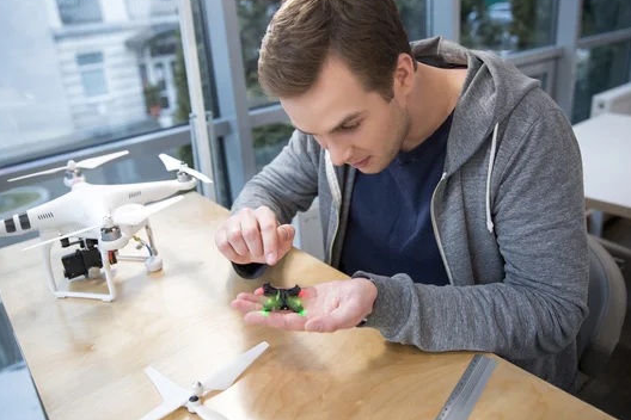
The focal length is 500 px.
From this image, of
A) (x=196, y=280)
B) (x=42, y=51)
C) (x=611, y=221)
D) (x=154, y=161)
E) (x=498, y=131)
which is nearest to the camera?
(x=498, y=131)

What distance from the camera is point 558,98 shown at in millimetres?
3491

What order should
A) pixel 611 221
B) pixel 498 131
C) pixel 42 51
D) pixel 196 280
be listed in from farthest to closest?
pixel 611 221, pixel 42 51, pixel 196 280, pixel 498 131

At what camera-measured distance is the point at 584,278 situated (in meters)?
0.87

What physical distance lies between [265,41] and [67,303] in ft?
2.22

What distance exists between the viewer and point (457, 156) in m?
0.94

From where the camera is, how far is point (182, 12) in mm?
1279

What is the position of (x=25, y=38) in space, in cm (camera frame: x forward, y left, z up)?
(158, 92, 54)

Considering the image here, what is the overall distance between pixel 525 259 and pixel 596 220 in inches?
74.5

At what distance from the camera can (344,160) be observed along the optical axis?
929 millimetres

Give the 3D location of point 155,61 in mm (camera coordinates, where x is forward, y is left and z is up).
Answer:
(1886, 603, 562)

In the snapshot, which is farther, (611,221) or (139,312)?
(611,221)

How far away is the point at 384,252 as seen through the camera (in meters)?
1.19

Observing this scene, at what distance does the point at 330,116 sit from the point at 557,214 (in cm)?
42

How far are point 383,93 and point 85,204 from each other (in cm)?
65

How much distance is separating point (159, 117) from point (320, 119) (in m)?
1.27

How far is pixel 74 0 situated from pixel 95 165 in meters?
0.81

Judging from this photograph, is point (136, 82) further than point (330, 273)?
Yes

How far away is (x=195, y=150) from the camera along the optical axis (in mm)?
1678

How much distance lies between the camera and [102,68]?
69.2 inches

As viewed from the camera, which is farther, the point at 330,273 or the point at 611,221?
the point at 611,221

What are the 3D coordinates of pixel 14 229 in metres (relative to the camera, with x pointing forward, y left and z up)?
(0.99, 0.59, -0.04)

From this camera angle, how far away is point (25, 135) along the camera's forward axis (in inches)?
64.3
